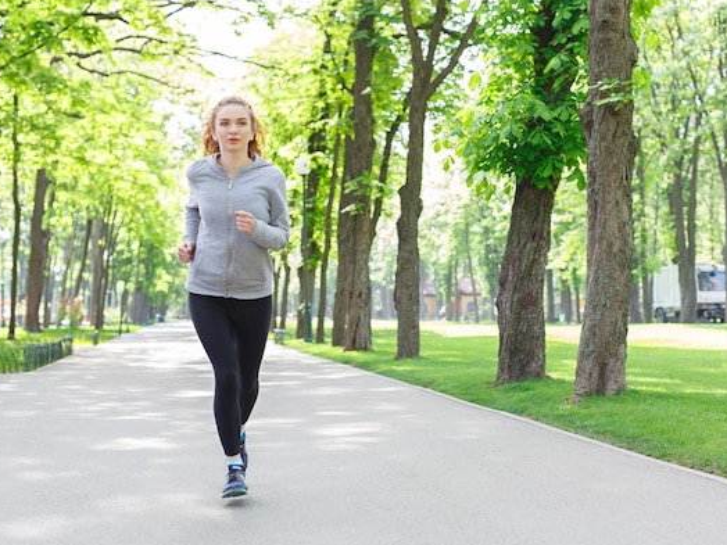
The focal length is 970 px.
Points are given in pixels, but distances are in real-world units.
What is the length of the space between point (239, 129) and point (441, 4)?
14.0 meters

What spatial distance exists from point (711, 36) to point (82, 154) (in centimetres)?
2376

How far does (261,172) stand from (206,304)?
2.56 feet

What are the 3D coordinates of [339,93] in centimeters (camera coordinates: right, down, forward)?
(-62, -462, 2498)

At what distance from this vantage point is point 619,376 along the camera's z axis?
9.89 metres

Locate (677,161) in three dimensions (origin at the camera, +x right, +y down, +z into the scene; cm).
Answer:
(1321, -467, 4026)

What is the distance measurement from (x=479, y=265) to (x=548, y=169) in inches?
2285

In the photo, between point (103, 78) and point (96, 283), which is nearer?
point (103, 78)

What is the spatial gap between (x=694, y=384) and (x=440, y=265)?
6538cm

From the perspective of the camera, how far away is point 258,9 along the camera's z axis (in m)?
21.7

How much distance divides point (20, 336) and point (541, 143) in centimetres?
2021

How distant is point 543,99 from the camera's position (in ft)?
38.5

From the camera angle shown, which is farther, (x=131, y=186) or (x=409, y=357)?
(x=131, y=186)

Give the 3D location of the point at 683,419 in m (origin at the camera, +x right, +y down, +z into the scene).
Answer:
(2.76, 1.27, 8.26)

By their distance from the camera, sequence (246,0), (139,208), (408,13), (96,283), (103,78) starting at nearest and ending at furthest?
(408,13), (246,0), (103,78), (139,208), (96,283)

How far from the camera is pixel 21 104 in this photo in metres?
24.3

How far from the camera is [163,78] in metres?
28.2

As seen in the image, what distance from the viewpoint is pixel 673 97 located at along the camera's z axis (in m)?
37.5

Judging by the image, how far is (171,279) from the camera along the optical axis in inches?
2869

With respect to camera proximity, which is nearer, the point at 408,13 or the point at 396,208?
the point at 408,13

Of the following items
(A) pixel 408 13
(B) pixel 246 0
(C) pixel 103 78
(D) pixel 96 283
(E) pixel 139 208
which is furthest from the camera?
(D) pixel 96 283

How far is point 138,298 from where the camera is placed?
72.2 meters

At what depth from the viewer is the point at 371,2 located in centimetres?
1938
